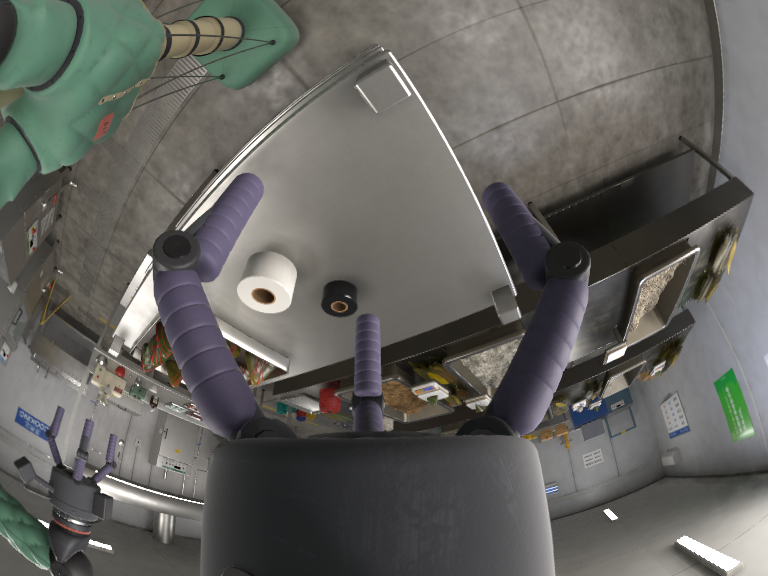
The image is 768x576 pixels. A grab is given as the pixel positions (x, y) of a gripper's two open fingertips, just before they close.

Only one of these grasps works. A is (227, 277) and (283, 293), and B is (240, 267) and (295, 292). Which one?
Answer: B

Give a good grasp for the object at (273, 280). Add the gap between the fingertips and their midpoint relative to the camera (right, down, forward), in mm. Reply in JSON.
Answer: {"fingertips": [[239, 270], [297, 288]], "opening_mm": 90, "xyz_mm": [-166, -13, 396]}

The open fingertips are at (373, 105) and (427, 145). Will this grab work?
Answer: No

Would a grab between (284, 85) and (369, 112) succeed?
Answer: No

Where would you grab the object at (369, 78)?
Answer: [[354, 99], [410, 69]]

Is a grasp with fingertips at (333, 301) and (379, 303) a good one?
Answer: No

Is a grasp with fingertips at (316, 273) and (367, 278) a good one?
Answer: No

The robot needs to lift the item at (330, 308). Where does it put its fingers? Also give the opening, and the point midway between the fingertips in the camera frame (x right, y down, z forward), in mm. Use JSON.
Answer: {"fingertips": [[316, 292], [364, 296]], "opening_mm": 75, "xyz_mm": [-68, 10, 445]}

